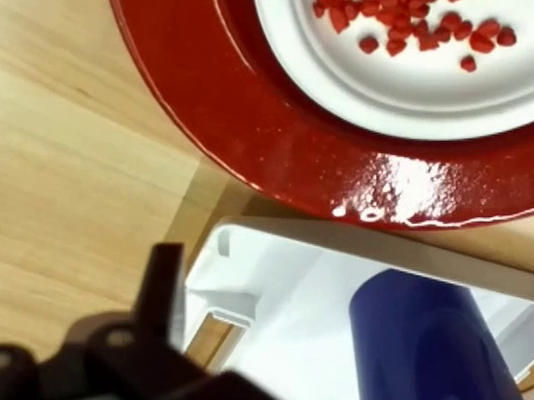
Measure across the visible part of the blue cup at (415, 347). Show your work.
True size ≈ 6.8 cm
Edge pixels: (354, 350), (496, 344)
Apparent size = √((496 - 354)² + (350 - 344)²) = 142 px
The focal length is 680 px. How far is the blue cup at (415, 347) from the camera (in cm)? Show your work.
Depth = focal length · true size / apparent size = 680 · 6.8 / 142 = 32.6 cm
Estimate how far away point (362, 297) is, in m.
0.35
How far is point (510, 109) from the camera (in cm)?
26.9
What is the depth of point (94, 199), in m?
0.31
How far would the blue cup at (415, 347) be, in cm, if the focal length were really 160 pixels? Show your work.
Depth = focal length · true size / apparent size = 160 · 6.8 / 142 = 7.7 cm
